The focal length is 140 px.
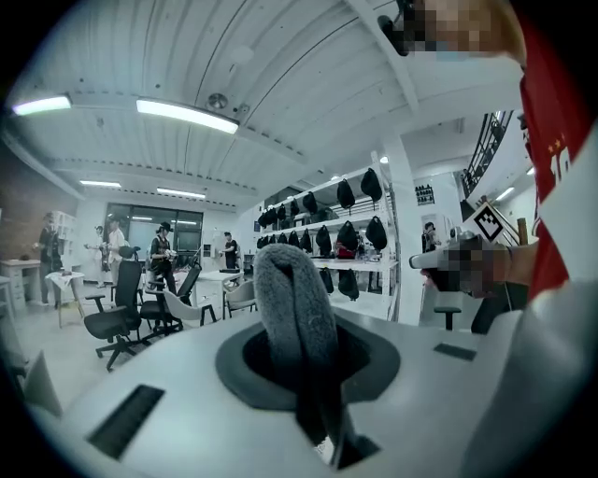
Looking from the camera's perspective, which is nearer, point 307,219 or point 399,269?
point 399,269

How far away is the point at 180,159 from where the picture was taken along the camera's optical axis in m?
2.035

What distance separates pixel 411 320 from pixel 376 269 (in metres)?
0.808

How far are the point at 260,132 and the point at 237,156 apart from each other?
2.589 ft

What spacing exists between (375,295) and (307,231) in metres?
1.092

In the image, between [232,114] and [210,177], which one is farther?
[210,177]

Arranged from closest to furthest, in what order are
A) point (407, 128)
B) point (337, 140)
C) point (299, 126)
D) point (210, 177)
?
point (407, 128), point (299, 126), point (337, 140), point (210, 177)

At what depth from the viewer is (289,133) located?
6.183 feet

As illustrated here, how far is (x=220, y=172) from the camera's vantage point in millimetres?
2767

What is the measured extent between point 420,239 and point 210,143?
320.9 cm

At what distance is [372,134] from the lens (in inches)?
69.26

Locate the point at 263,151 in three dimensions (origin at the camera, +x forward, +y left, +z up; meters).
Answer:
(2.272, 0.686, 1.552)

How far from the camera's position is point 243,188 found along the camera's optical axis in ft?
11.830

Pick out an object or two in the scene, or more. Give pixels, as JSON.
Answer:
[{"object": "cloth", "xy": [285, 300]}]

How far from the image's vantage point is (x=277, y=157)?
246.3 centimetres

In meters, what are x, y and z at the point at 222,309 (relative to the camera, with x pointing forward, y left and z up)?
(1.693, 1.106, -1.014)

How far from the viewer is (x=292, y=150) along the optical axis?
2.261m

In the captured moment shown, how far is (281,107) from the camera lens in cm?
140.0
